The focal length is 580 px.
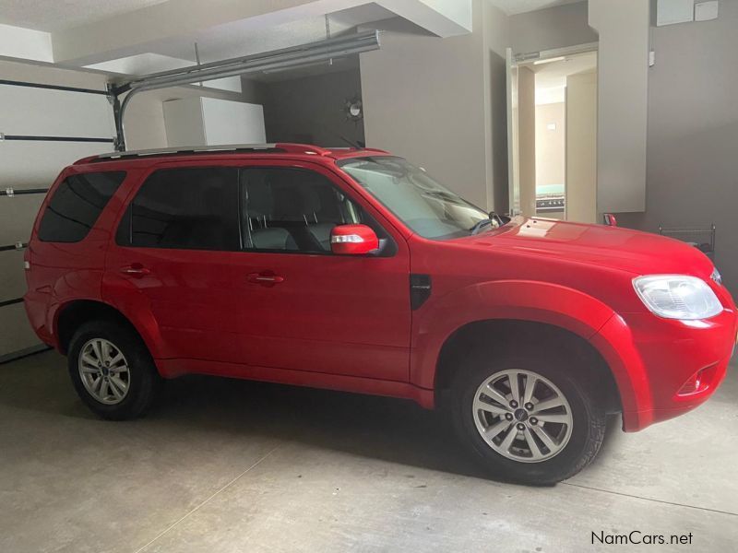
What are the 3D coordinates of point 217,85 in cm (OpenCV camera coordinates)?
(-207, -261, 791)

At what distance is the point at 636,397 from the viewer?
8.20 ft

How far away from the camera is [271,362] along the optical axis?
3271mm

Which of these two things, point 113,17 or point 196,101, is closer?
point 113,17

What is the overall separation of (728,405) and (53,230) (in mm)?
4372

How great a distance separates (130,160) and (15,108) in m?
2.81

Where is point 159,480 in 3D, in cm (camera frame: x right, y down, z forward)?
(-110, 107, 305)

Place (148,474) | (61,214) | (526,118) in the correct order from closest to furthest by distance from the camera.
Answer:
(148,474), (61,214), (526,118)

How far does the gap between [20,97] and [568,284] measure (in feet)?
18.0

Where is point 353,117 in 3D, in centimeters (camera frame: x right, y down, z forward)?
(-21, -224, 820)

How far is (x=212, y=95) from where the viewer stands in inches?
320

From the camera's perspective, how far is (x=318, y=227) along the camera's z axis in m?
3.11

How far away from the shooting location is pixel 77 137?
617 cm

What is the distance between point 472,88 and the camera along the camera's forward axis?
5758 mm

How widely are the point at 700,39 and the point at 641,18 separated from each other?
59cm

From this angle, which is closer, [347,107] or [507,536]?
[507,536]

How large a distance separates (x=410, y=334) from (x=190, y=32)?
11.8 ft

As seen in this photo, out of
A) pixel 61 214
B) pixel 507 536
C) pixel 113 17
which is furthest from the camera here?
pixel 113 17

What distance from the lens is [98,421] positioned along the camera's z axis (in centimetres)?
388

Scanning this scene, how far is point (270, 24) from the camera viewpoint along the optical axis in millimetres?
4930

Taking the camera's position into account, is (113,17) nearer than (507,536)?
No

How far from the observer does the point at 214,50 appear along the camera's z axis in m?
6.68

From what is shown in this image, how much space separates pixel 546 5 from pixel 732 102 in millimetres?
2038
